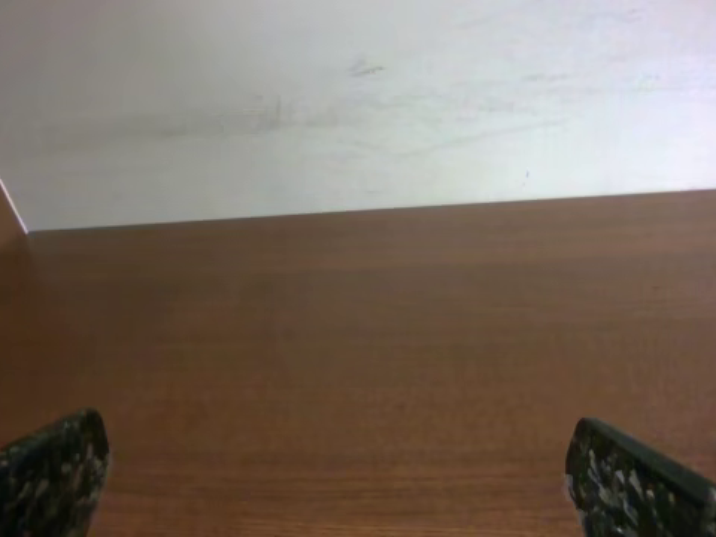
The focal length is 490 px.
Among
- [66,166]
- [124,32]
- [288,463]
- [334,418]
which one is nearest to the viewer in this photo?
[288,463]

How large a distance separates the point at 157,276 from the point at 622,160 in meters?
0.554

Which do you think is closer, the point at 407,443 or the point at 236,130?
the point at 407,443

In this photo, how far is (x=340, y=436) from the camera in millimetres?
313

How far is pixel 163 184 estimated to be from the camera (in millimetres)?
635

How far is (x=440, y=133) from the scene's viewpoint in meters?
0.576

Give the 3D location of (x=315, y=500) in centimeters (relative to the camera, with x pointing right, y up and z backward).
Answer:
(-2.4, -13.2, -27.4)

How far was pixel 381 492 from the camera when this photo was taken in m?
0.275

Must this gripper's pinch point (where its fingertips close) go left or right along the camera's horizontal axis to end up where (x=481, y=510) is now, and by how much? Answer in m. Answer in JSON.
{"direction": "right", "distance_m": 0.069}

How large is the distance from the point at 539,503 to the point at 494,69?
0.447 meters

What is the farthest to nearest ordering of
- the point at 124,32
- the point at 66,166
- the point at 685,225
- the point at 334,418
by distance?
the point at 66,166
the point at 124,32
the point at 685,225
the point at 334,418

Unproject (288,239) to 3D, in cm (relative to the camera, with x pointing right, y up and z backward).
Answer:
(-8.3, 3.5, -57.8)

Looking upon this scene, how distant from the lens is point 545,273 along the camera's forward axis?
45.8 centimetres

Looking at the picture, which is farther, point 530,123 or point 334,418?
point 530,123

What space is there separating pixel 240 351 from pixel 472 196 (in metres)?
0.359

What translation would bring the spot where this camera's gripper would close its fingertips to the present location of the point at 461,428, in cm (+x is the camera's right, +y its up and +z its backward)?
(6.9, -6.8, -21.4)

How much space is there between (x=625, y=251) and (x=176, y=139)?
20.76 inches

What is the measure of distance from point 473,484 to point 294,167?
443 mm

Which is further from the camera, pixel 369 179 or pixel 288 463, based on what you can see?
pixel 369 179

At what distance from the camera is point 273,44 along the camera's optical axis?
0.541 meters

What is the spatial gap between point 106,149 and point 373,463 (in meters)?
0.540

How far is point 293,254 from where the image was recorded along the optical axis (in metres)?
0.545

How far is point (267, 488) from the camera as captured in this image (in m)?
0.284

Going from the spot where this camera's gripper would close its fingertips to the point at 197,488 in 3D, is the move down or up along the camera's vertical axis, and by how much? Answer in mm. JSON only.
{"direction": "down", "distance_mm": 99}

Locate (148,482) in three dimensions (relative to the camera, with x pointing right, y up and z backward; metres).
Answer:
(-0.130, -0.133, -0.295)

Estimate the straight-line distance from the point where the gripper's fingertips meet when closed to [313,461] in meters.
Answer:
0.221

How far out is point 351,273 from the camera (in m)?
0.493
